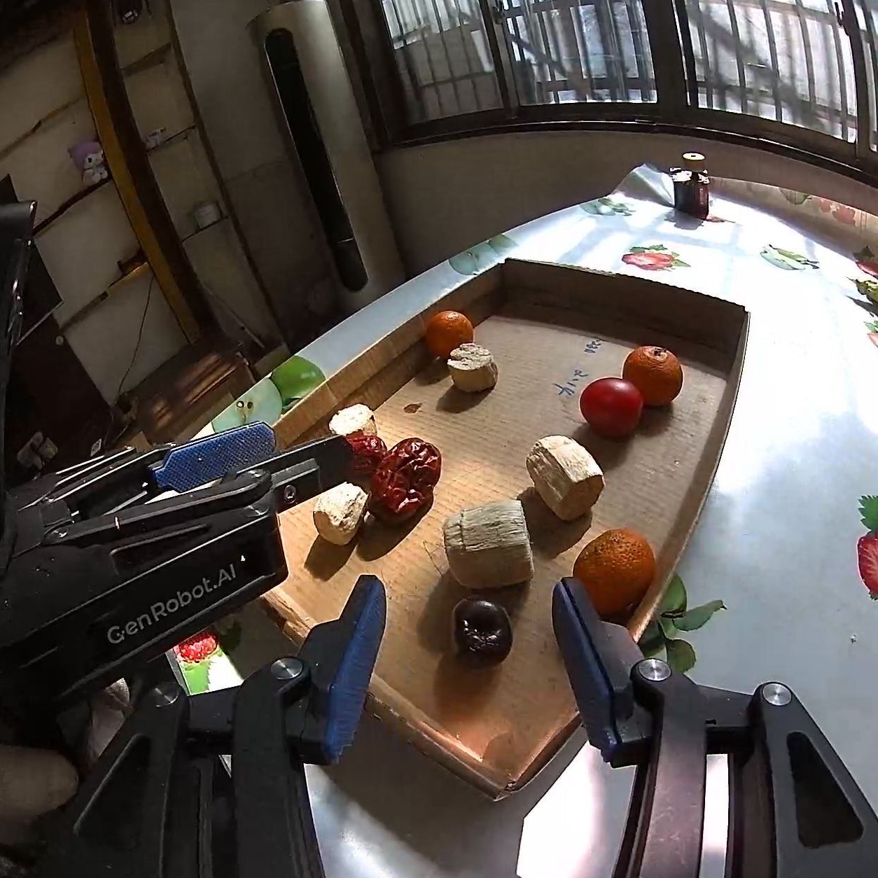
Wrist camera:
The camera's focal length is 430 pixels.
Please estimate the real-world length of the small dark date at column 408, row 472, taking its longest visible dimension.
A. 6.8 centimetres
B. 4.2 centimetres
B

I want to know how far the shallow cardboard tray is from the camera.
A. 109.4 centimetres
B. 15.7 centimetres
C. 29.9 centimetres
D. 57.2 centimetres
C

Ignore everything else; how wide is the small dark wrinkled fruit at column 482, row 626?
A. 0.2 centimetres
B. 1.0 centimetres
C. 0.5 centimetres
D. 2.0 centimetres
D

